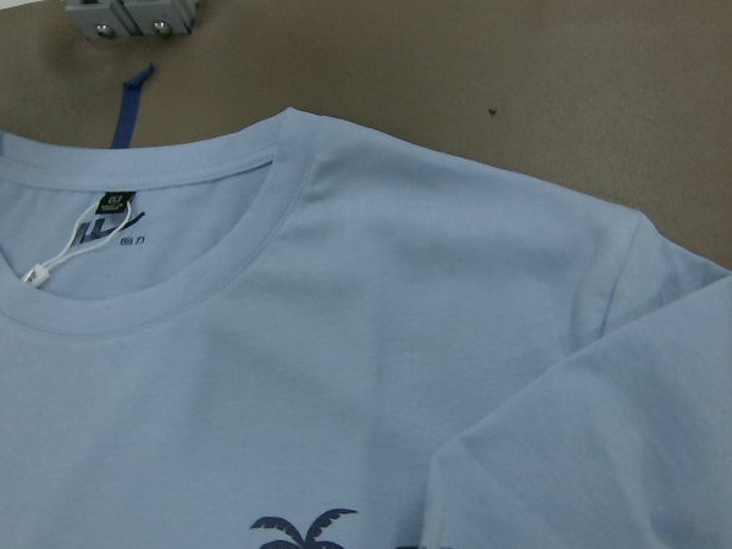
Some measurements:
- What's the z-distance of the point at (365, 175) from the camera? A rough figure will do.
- about 10 in
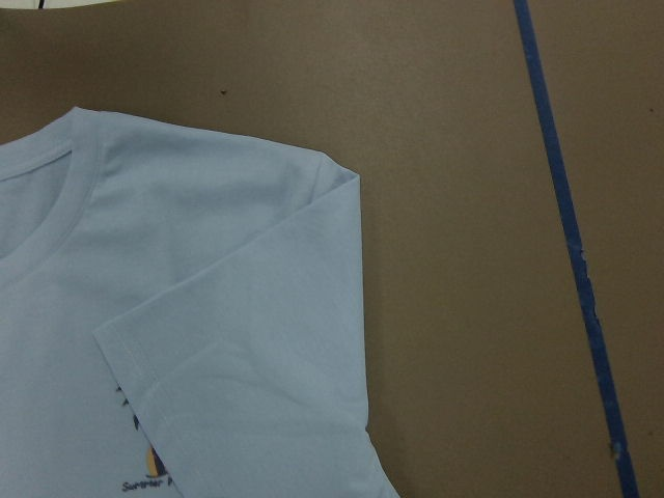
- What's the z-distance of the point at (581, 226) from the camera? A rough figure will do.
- about 13 in
